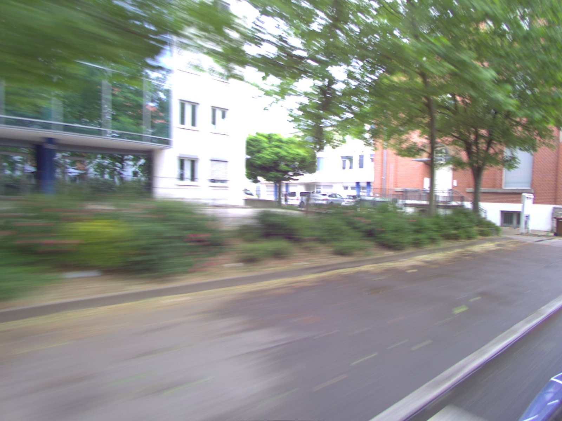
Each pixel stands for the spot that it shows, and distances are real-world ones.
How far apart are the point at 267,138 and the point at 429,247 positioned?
1961cm

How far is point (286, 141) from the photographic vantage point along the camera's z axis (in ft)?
85.4

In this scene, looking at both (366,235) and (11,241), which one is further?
(366,235)

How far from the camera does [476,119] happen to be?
39.9 feet

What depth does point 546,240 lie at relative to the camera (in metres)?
14.3

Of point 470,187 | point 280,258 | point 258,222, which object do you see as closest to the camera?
point 280,258

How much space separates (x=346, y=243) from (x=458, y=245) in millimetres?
4876

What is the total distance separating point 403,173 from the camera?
24791 mm

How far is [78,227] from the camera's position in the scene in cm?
474

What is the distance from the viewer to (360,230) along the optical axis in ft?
29.9

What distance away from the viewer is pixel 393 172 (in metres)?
25.3

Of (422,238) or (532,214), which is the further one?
(532,214)

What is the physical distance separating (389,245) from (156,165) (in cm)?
1493

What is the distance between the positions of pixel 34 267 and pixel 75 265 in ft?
1.84

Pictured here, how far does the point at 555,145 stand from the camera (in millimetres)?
15050

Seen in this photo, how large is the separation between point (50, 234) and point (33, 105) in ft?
15.0

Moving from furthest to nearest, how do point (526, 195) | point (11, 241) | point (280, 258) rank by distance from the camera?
point (526, 195) > point (280, 258) > point (11, 241)

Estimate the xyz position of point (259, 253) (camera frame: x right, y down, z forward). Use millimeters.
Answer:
(-387, 738, 6276)

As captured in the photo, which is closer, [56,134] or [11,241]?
[11,241]

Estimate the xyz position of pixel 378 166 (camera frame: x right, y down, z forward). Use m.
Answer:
(7.31, -3.16, 26.18)

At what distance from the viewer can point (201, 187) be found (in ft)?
70.9

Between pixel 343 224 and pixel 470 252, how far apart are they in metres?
4.54

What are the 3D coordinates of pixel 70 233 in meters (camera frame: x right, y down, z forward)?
(-2.81, 0.29, 4.67)
